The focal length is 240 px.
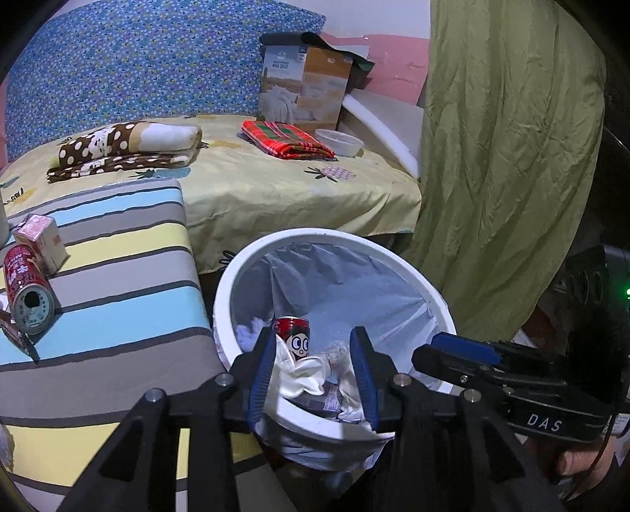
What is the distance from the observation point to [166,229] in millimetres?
239

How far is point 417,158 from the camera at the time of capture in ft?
2.877

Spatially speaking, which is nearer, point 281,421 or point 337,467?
point 281,421

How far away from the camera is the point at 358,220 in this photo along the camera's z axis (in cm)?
72.7

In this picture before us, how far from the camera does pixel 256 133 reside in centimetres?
77.8

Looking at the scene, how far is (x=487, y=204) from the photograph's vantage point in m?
0.632

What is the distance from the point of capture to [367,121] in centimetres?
101.1

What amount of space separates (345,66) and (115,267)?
4.164 ft

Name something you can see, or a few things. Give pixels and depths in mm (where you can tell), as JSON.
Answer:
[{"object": "green curtain", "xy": [508, 158]}, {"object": "striped cushion", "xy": [118, 276], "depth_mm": 175}, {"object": "tipped red can", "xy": [26, 288]}, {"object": "bed", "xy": [276, 185], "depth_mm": 564}, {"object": "bench cloth", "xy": [118, 244], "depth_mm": 201}, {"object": "small carton", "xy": [41, 242]}]

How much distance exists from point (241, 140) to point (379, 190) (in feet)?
1.850

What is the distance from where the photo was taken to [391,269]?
11.81 inches

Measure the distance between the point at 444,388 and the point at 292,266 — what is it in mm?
219

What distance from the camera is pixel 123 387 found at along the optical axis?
0.373ft

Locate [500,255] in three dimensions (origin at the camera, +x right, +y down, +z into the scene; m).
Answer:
(0.687, -0.060, 0.691)

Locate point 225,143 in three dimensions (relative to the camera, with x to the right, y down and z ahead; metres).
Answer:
(-0.312, -0.463, 0.752)

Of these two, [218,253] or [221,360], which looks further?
[218,253]

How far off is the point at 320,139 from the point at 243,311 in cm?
96.9
